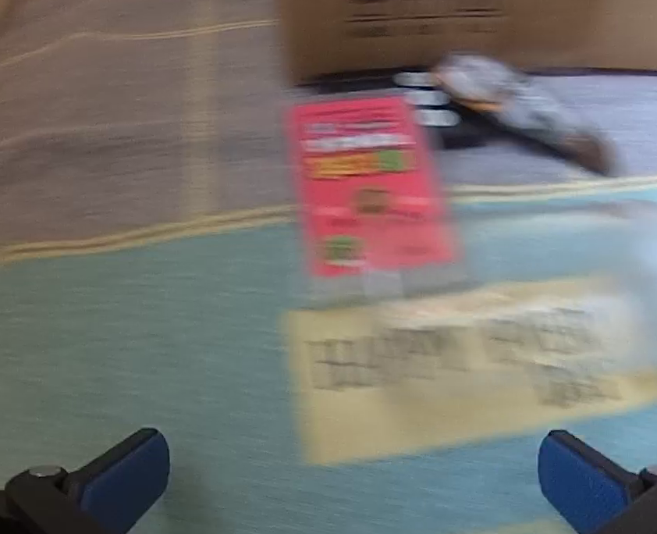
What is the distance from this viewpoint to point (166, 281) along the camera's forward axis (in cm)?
19.7

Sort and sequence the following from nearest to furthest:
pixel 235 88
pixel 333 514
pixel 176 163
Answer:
pixel 333 514
pixel 176 163
pixel 235 88

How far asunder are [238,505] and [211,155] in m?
0.142

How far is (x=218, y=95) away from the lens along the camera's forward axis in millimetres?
260

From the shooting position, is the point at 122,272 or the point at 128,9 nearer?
the point at 122,272

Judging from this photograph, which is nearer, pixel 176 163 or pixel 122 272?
pixel 122 272

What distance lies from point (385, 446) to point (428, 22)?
18.0cm

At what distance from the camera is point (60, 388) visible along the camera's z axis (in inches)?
6.75

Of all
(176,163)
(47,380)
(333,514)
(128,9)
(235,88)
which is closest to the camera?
(333,514)

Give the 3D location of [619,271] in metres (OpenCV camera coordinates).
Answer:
(0.107, 0.001, 0.196)

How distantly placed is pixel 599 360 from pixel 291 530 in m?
0.110

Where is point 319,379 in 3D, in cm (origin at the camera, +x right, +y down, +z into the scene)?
(-0.3, 3.4, 17.4)

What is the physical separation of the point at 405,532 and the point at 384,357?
5.5 cm

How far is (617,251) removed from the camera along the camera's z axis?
7.94 inches

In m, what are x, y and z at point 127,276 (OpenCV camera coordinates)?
(-0.071, 0.003, 0.198)

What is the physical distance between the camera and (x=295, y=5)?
0.226 metres

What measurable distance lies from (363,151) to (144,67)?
0.138 m

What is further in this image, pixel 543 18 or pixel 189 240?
pixel 543 18

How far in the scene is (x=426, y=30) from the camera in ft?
0.797

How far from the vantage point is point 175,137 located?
9.51 inches

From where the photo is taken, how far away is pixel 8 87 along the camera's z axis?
27.0 centimetres

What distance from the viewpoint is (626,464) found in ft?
0.495

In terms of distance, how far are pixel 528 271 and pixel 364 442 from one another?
0.085 meters
